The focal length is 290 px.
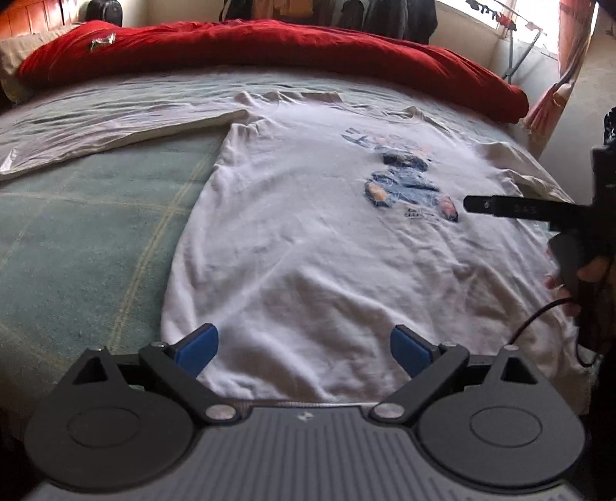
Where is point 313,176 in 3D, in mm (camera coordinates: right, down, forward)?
(8, -79, 268)

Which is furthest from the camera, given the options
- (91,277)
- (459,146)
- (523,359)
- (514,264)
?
(459,146)

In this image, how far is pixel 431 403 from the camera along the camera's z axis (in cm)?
6.7

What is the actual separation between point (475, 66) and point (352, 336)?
3.249ft

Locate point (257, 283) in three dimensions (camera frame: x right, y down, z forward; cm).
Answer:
(-3.0, 1.5, 18.0)

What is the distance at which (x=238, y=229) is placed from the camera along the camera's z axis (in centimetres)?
20.8

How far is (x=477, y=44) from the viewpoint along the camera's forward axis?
166.2cm

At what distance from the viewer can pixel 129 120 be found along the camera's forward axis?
1.073ft

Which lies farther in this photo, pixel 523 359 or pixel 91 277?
pixel 91 277

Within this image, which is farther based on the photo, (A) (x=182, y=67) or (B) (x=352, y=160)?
(A) (x=182, y=67)

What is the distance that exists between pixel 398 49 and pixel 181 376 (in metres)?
0.86

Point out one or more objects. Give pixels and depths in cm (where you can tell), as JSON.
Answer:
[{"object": "green bed sheet", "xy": [77, 239], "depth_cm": 18.1}, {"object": "white long-sleeved shirt", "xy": [308, 239], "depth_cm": 21.0}, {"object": "drying rack", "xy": [527, 49]}]

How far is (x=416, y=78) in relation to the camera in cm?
63.6

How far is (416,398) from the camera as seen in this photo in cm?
6.6

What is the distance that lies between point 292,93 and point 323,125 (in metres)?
0.14

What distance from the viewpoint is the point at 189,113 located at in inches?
13.70

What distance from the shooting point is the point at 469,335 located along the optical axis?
176 mm

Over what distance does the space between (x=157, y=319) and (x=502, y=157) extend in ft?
1.74
